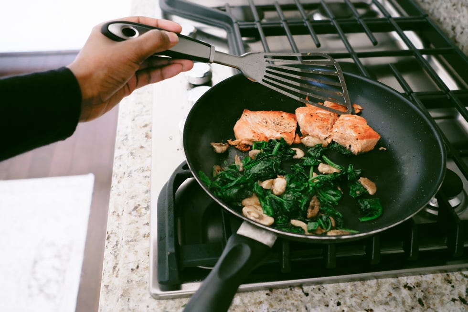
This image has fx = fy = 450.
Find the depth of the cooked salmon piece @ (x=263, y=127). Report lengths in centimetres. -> 52.8 cm
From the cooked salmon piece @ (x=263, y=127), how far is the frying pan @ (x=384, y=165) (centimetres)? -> 14.3 cm
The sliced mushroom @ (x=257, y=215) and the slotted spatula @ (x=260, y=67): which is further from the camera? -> The slotted spatula
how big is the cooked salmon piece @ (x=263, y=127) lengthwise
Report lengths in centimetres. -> 8.4 cm
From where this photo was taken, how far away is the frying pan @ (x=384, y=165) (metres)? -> 0.508 m
